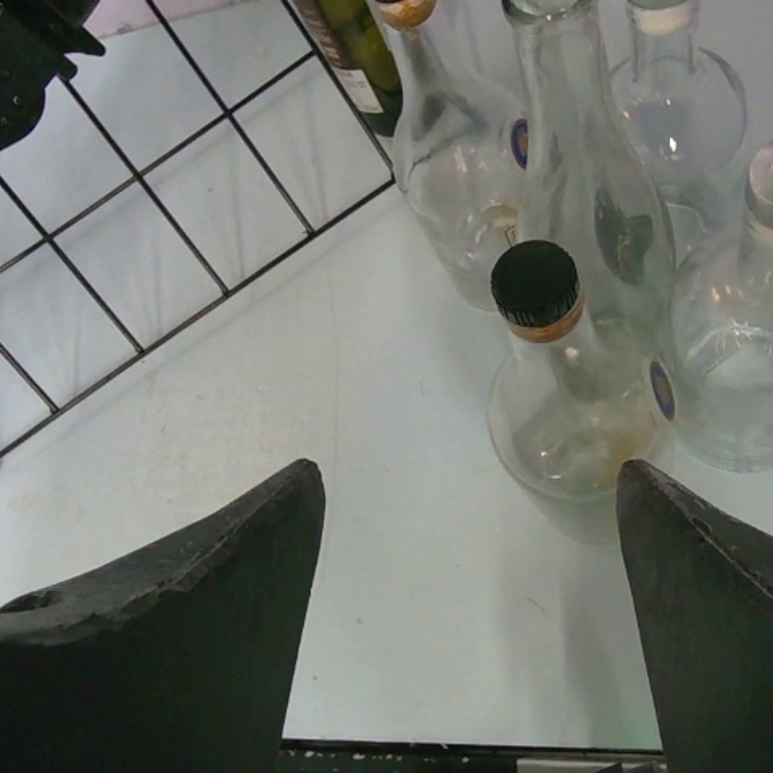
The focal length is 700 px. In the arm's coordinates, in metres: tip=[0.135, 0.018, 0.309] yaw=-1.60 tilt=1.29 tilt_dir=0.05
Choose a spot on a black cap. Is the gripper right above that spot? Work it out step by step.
Black cap: pixel (537, 289)
Going straight down, the gripper lands at: (601, 601)
Gap right in the image ~ 0.009 m, ignoring height (the point only appears left of the landing spot because of the viewpoint)
Gap up in the image ~ 0.072 m
Image right, in the arm's axes = (cos(yaw), sin(yaw)) = (cos(-1.60), sin(-1.60)) = (-0.029, -1.000)
Image up, in the arm's axes = (-sin(yaw), cos(yaw)) = (1.000, -0.029)
Move = gap right * image right + gap up * image up = 0.009 * (-0.029, -1.000) + 0.072 * (1.000, -0.029) = (0.072, -0.011) m
New position = tip + move = (0.135, 0.018) + (0.072, -0.011) = (0.207, 0.007) m
Length of the move = sqrt(0.072**2 + (-0.011)**2) = 0.073 m
Lined up (within 0.02 m)? 0.073 >= 0.02, so no
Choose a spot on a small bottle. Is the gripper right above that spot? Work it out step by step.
Small bottle: pixel (675, 84)
Going straight down, the gripper lands at: (601, 601)
Gap right in the image ~ 0.069 m
Gap up in the image ~ 0.226 m
Image right, in the arm's axes = (cos(yaw), sin(yaw)) = (cos(-1.60), sin(-1.60)) = (-0.029, -1.000)
Image up, in the arm's axes = (-sin(yaw), cos(yaw)) = (1.000, -0.029)
Move = gap right * image right + gap up * image up = 0.069 * (-0.029, -1.000) + 0.226 * (1.000, -0.029) = (0.224, -0.076) m
New position = tip + move = (0.135, 0.018) + (0.224, -0.076) = (0.359, -0.058) m
Length of the move = sqrt(0.224**2 + (-0.076)**2) = 0.237 m
Lined up (within 0.02 m)? 0.237 >= 0.02, so no
